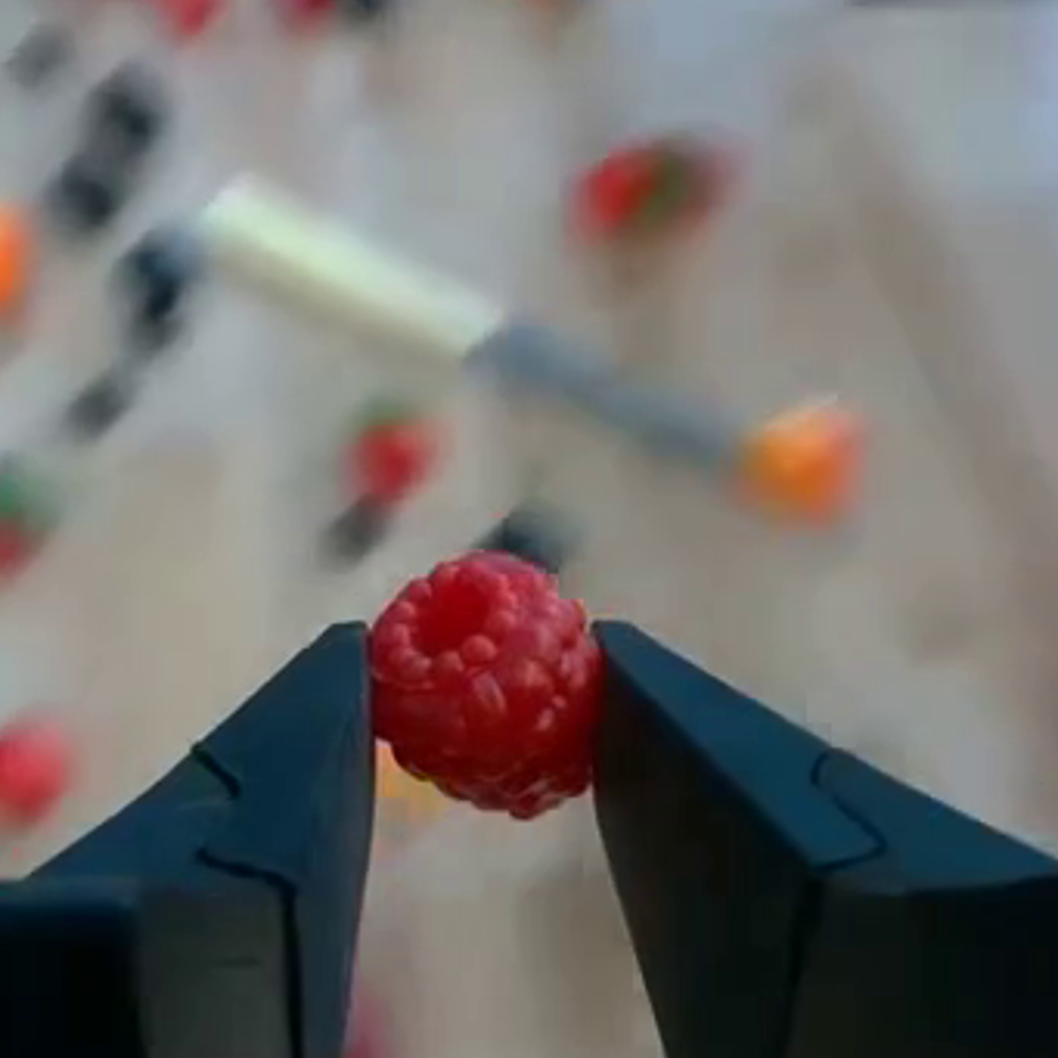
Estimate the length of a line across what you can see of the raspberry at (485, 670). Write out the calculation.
Actual size: about 2.5 cm
Opposite edges: (485, 550), (485, 808)
Size in the image = 808 - 550 = 258 px
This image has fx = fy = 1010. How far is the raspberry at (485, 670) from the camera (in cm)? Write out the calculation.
Distance = focal length * actual size / size in the image = 1010 * 2.5 / 258 = 9.8 cm
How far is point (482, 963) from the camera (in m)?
0.270
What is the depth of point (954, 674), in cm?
30.8
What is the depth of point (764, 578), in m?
0.319
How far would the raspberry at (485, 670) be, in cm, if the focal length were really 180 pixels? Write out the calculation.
Distance = focal length * actual size / size in the image = 180 * 2.5 / 258 = 1.7 cm
